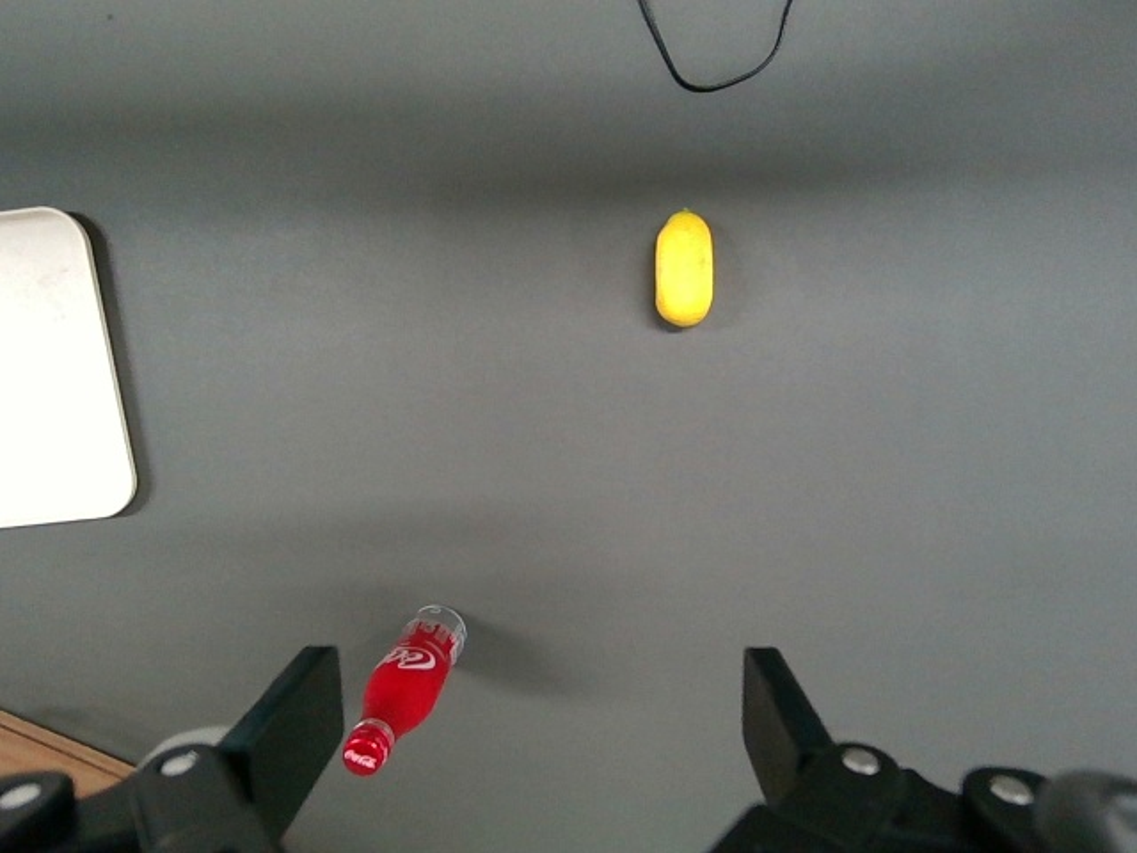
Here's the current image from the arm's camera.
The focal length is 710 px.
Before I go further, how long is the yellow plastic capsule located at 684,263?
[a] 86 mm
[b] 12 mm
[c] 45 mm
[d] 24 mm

a

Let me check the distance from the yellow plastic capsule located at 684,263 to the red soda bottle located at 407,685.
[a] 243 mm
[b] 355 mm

b

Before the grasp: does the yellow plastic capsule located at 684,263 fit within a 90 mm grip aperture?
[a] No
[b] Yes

b

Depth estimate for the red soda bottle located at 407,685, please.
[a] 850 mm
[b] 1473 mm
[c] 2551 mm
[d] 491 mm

d

